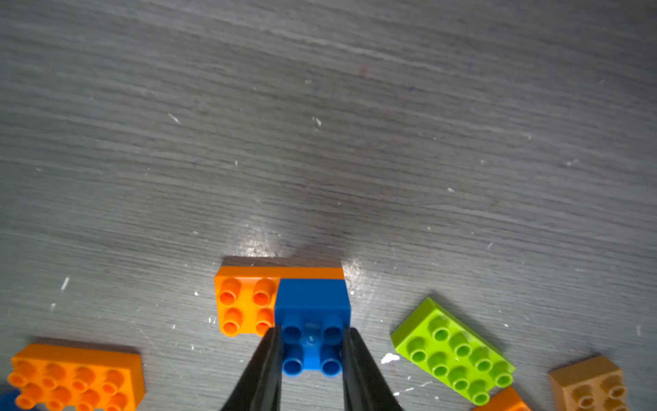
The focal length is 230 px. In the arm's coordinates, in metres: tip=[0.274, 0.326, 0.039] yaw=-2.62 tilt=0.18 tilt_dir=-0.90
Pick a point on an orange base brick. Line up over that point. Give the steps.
Orange base brick: pixel (245, 305)
Spot straight below the gripper: (320, 338)
Gap right in the image ≈ -0.037 m
Gap up in the image ≈ -0.001 m
Image right, in the arm's axes = (cos(yaw), sin(yaw)) = (cos(-2.62), sin(-2.62)) = (-0.867, -0.498)
Image up, in the arm's axes = (-sin(yaw), cos(yaw)) = (0.498, -0.867)
Move = gap right × image right + gap up × image up = -0.037 × (-0.867, -0.498) + (-0.001) × (0.498, -0.867) = (0.032, 0.019) m
Target = tip + move = (0.274, 0.326) + (0.032, 0.019) = (0.306, 0.345) m
Distance to move = √(0.032² + 0.019²) = 0.037 m
Lined up to begin with (within 0.02 m)? 0.037 ≥ 0.02, so no
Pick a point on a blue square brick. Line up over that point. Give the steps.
Blue square brick: pixel (312, 302)
Spot straight below the gripper: (320, 338)
Gap right in the image ≈ -0.003 m
Gap up in the image ≈ 0.012 m
Image right, in the arm's axes = (cos(yaw), sin(yaw)) = (cos(-2.62), sin(-2.62)) = (-0.867, -0.498)
Image up, in the arm's axes = (-sin(yaw), cos(yaw)) = (0.498, -0.867)
Move = gap right × image right + gap up × image up = -0.003 × (-0.867, -0.498) + 0.012 × (0.498, -0.867) = (0.009, -0.009) m
Target = tip + move = (0.274, 0.326) + (0.009, -0.009) = (0.283, 0.317) m
Distance to move = √(0.009² + (-0.009)²) = 0.013 m
Lined up to begin with (within 0.02 m)? 0.013 < 0.02, so yes
